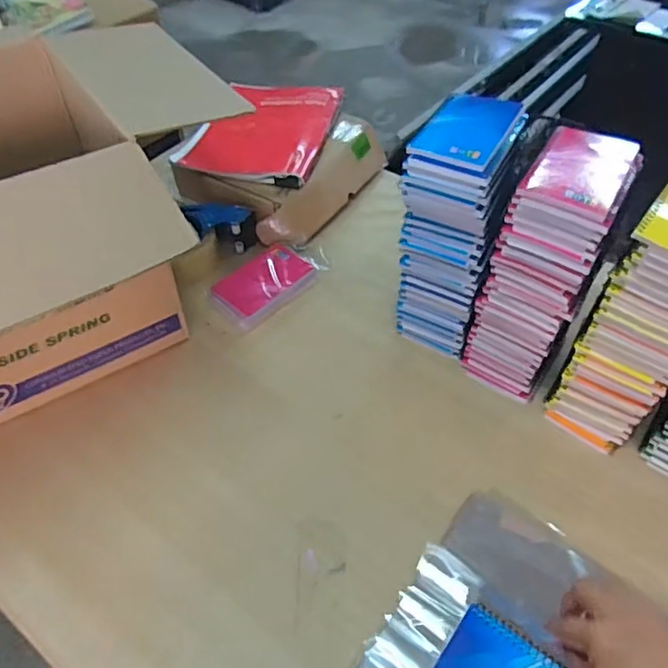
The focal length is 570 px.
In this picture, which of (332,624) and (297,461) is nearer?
(332,624)

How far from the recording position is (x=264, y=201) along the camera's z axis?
2.903 feet

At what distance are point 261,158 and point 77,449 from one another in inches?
20.36

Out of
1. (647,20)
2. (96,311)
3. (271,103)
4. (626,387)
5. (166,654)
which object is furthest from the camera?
(647,20)

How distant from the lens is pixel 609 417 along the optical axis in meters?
0.653

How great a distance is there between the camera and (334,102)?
1048 mm

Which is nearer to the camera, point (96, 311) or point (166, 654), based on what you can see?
point (166, 654)

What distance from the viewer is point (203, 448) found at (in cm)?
68.3

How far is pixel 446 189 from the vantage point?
0.586 m

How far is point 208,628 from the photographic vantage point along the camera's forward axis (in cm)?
54.0

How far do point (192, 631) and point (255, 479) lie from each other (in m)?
0.164

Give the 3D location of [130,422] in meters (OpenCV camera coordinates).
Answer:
(-0.252, 0.110, 0.714)

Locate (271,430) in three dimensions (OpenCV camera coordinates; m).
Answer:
(-0.076, 0.117, 0.691)

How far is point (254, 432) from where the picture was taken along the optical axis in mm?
691

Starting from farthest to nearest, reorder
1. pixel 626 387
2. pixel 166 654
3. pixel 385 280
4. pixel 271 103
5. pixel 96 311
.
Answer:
1. pixel 271 103
2. pixel 385 280
3. pixel 96 311
4. pixel 626 387
5. pixel 166 654

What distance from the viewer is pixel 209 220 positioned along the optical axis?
0.877m

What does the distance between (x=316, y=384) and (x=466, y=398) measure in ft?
0.625

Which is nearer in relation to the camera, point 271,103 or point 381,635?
point 381,635

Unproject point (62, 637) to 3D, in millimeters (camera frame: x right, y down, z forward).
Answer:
(-250, 279, 529)

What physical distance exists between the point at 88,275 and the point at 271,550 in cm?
32.4

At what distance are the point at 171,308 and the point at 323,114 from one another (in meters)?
0.511

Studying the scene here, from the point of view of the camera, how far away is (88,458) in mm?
680

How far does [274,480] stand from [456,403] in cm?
24.7
